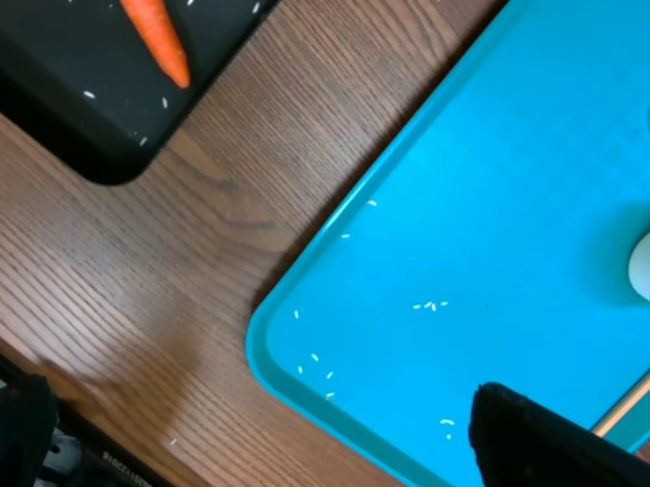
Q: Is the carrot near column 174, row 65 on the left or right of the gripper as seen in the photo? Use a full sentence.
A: For alignment with the carrot near column 174, row 65, the direction of travel is left.
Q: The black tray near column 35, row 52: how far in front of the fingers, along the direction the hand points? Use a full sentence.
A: The approach depth from the fingertips to the black tray near column 35, row 52 is about 0.212 m.
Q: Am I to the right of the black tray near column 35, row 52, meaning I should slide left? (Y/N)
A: Y
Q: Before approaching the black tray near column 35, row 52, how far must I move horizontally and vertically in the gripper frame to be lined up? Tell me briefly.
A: You'd move 0.135 m left and 0.061 m up.
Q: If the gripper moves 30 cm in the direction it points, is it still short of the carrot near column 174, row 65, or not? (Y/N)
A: N
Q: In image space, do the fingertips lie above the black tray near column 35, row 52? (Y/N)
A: N.
